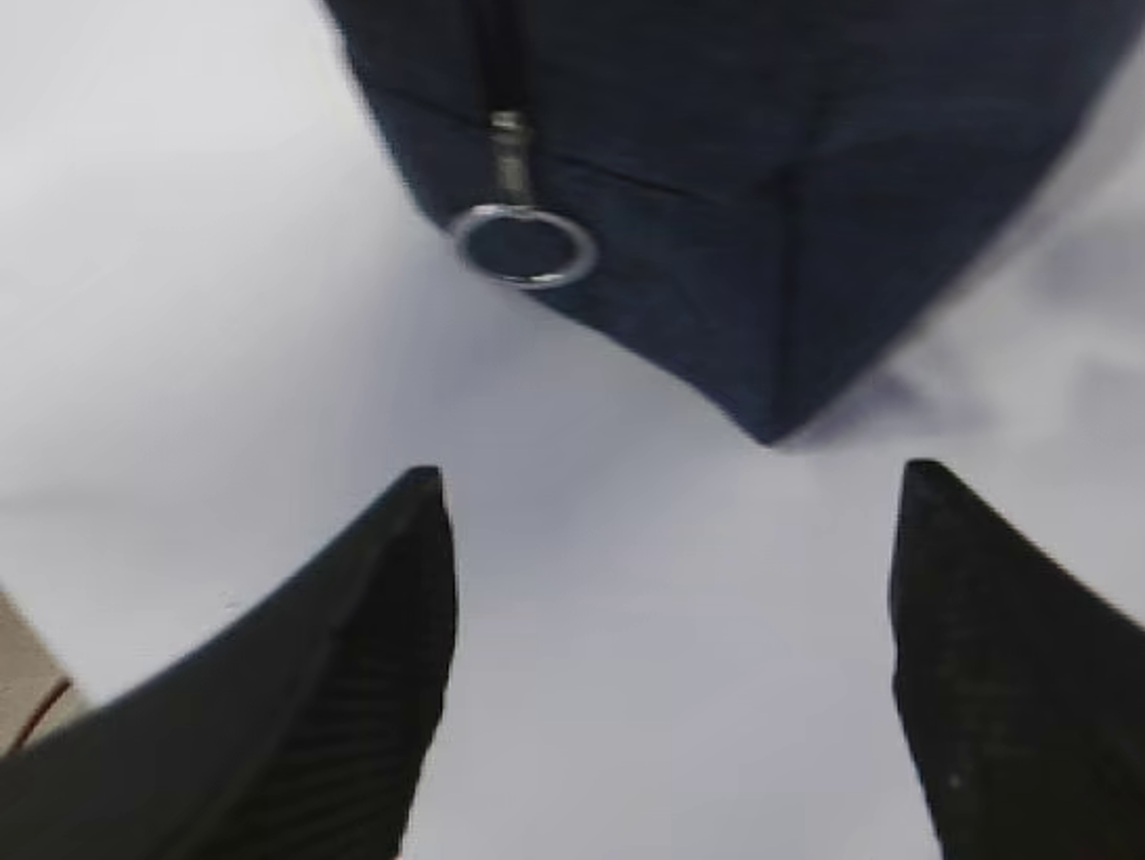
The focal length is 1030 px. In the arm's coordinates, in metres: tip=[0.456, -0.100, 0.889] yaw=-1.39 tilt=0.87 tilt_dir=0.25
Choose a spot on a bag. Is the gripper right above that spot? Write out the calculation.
Bag: pixel (720, 103)
Where the gripper would land: (699, 666)
Error right in the picture ≈ 0.008 m
Error up in the picture ≈ 0.073 m
Picture right, in the arm's axes = (cos(yaw), sin(yaw)) = (cos(-1.39), sin(-1.39)) = (0.180, -0.984)
Picture up, in the arm's axes = (-sin(yaw), cos(yaw)) = (0.984, 0.180)
Move = error right * picture right + error up * picture up = 0.008 * (0.180, -0.984) + 0.073 * (0.984, 0.180) = (0.073, 0.005) m
Target = tip + move = (0.456, -0.100) + (0.073, 0.005) = (0.529, -0.095) m
Length of the move = sqrt(0.073^2 + 0.005^2) = 0.073 m
Lined up (within 0.02 m)? 0.073 >= 0.02, so no
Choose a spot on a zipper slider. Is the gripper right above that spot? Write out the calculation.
Zipper slider: pixel (510, 135)
Where the gripper would land: (699, 666)
Error right in the picture ≈ -0.032 m
Error up in the picture ≈ 0.089 m
Picture right, in the arm's axes = (cos(yaw), sin(yaw)) = (cos(-1.39), sin(-1.39)) = (0.180, -0.984)
Picture up, in the arm's axes = (-sin(yaw), cos(yaw)) = (0.984, 0.180)
Move = error right * picture right + error up * picture up = -0.032 * (0.180, -0.984) + 0.089 * (0.984, 0.180) = (0.082, 0.048) m
Target = tip + move = (0.456, -0.100) + (0.082, 0.048) = (0.538, -0.052) m
Length of the move = sqrt(0.082^2 + 0.048^2) = 0.095 m
Lined up (within 0.02 m)? 0.095 >= 0.02, so no
